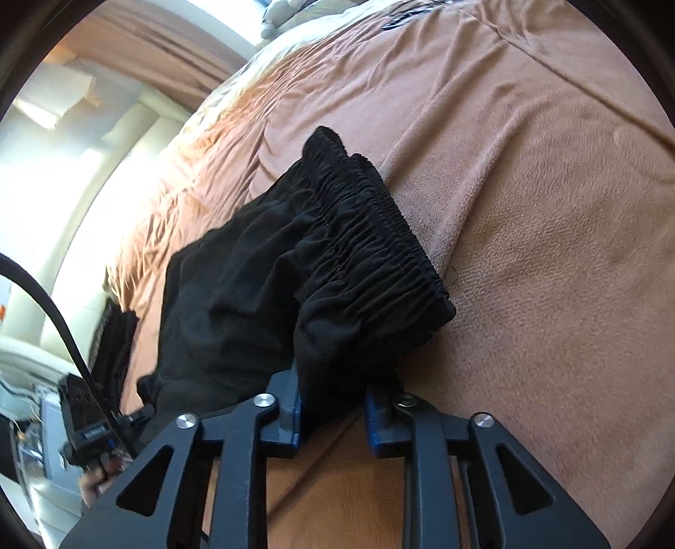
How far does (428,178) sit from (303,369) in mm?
119

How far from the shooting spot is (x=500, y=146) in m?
0.11

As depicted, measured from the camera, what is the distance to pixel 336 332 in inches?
3.28

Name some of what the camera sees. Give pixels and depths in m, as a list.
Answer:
- blanket [527,211]: 0.093 m
- pants [295,261]: 0.105 m
- gathered elastic waistband [379,228]: 0.091 m

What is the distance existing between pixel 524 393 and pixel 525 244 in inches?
2.34

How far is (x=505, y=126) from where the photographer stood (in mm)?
109

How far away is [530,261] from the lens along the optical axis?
8.8 cm

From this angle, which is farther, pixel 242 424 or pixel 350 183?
pixel 350 183

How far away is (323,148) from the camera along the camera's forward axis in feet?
0.38

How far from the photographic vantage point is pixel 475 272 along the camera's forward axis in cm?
10.3

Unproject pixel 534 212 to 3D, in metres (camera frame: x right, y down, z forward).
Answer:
(0.088, -0.035, 0.091)

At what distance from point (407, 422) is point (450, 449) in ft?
0.05

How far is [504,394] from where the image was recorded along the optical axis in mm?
79

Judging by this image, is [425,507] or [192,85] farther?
[192,85]

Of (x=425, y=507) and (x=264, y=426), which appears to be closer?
(x=425, y=507)

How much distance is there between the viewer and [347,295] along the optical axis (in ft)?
0.28

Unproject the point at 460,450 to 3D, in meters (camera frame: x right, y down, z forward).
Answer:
(0.038, 0.047, 0.064)
